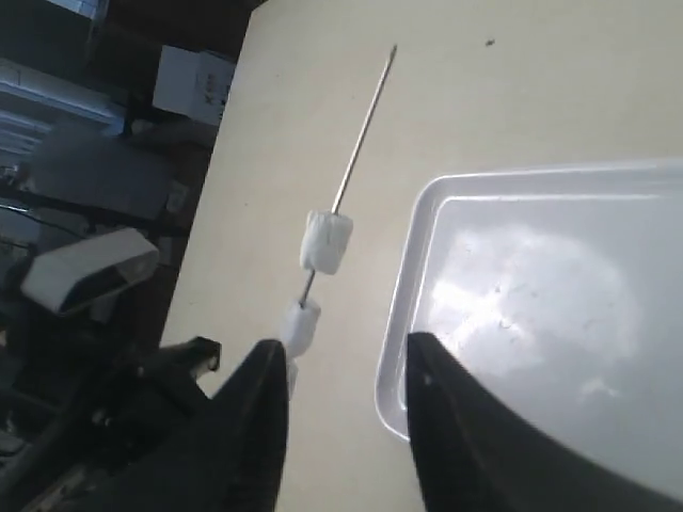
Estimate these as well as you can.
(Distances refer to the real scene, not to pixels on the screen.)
> how far between the spot at pixel (300, 86) and the spot at pixel (559, 268)
Somewhere around 47.0 cm.
> Guess how far the spot at pixel (640, 446) is from the lens.
The camera is 24.1 cm from the spot at pixel (640, 446).
> which of the spot at pixel (300, 86) and the spot at pixel (559, 268) does the camera see from farther away
The spot at pixel (300, 86), it's more distant.
> How far is the spot at pixel (189, 324) located from the spot at pixel (640, 446)?
My estimate is 67.6 cm.
> So is the spot at pixel (253, 236) further from the camera than 40 cm, would you say? Reply YES or NO.
YES
> Camera-to-spot at pixel (157, 32) range?
Estimated at 184.5 cm.
> camera to the spot at pixel (189, 324) distance pls
Roughly 80.7 cm.
